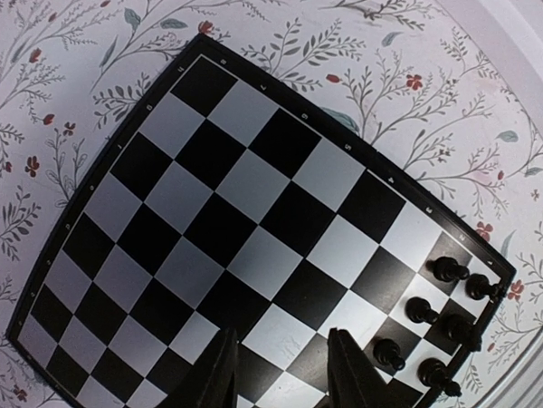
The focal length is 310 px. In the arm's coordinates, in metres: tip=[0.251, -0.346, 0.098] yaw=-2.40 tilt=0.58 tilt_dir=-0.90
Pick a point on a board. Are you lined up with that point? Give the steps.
Board: at (232, 208)
Where the gripper would land: (277, 295)
Error right in the image ≈ -0.026 m
Error up in the image ≈ 0.049 m
Image right, in the arm's axes = (cos(yaw), sin(yaw)) = (cos(-2.40), sin(-2.40)) = (-0.737, -0.675)
Image up, in the arm's axes = (-sin(yaw), cos(yaw)) = (0.675, -0.737)
Move = error right · image right + error up · image up = -0.026 · (-0.737, -0.675) + 0.049 · (0.675, -0.737) = (0.052, -0.019) m
New position = tip + move = (0.251, -0.346) + (0.052, -0.019) = (0.303, -0.365) m
Length of the move = √(0.052² + (-0.019)²) = 0.055 m
Lined up (within 0.02 m)? 0.055 ≥ 0.02, so no
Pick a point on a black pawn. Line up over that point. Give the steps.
Black pawn: at (386, 349)
Where the gripper would land: (277, 295)
Error right in the image ≈ 0.065 m
Error up in the image ≈ -0.037 m
Image right, in the arm's axes = (cos(yaw), sin(yaw)) = (cos(-2.40), sin(-2.40)) = (-0.737, -0.675)
Image up, in the arm's axes = (-sin(yaw), cos(yaw)) = (0.675, -0.737)
Move = error right · image right + error up · image up = 0.065 · (-0.737, -0.675) + (-0.037) · (0.675, -0.737) = (-0.073, -0.017) m
New position = tip + move = (0.251, -0.346) + (-0.073, -0.017) = (0.178, -0.363) m
Length of the move = √((-0.073)² + (-0.017)²) = 0.075 m
Lined up before the move (within 0.02 m)? 0.075 ≥ 0.02, so no
